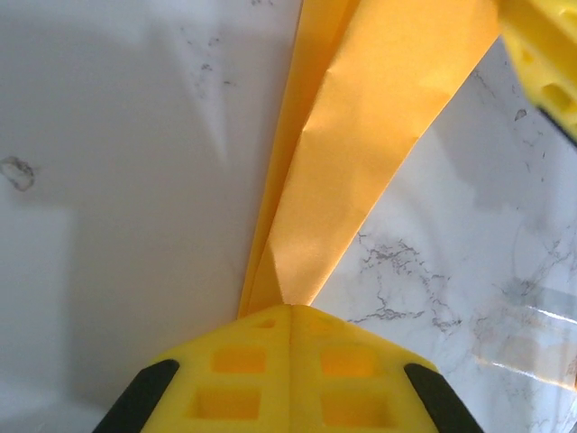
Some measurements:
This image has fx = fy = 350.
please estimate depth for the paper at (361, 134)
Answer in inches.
About 3.6 inches from the camera.
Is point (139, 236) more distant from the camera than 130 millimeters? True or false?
False
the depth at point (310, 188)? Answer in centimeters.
About 8.8 centimeters from the camera.
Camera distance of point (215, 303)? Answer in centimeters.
Around 8.0 centimeters.
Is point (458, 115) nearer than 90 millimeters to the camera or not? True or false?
False
